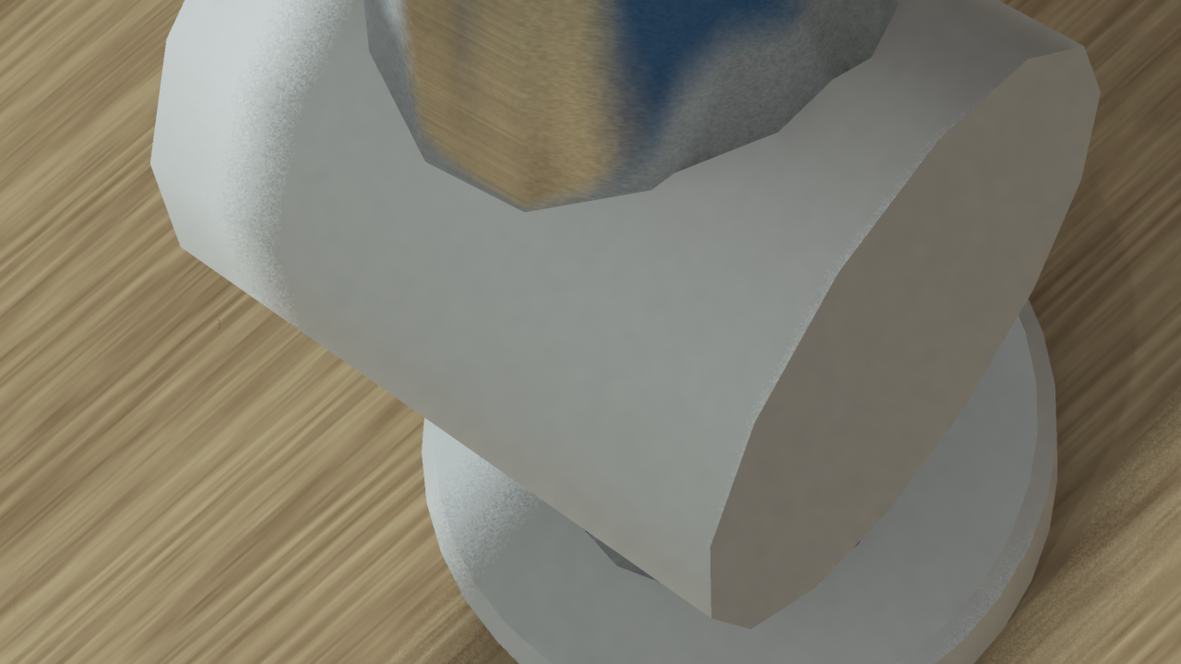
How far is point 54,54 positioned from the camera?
0.603m

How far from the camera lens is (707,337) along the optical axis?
1.025 feet

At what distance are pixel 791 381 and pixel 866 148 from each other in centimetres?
3.5

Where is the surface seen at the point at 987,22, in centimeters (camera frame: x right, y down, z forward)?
(6.0, -4.7, 33.3)

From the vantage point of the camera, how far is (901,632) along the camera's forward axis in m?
0.462

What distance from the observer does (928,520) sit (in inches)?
18.49

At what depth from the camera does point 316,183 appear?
345mm

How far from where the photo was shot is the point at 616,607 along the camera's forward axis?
1.563 ft

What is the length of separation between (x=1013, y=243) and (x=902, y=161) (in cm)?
6.9

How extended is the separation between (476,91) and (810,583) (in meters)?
0.118

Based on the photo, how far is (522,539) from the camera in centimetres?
48.6

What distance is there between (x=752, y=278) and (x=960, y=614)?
175 mm

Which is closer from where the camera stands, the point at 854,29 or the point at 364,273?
the point at 854,29

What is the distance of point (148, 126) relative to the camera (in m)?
0.588

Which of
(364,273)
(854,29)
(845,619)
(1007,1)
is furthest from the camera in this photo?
(1007,1)

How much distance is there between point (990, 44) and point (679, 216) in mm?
54

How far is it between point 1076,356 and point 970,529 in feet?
0.220

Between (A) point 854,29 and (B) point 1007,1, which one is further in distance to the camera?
(B) point 1007,1

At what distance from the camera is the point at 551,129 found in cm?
31.0

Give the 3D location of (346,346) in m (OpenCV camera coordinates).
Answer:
(-0.041, 0.002, 0.367)

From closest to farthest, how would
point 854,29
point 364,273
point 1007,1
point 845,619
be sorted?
point 854,29 → point 364,273 → point 845,619 → point 1007,1

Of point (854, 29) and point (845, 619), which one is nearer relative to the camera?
point (854, 29)

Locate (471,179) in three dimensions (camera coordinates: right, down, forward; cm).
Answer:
(-1.8, -2.3, 32.8)
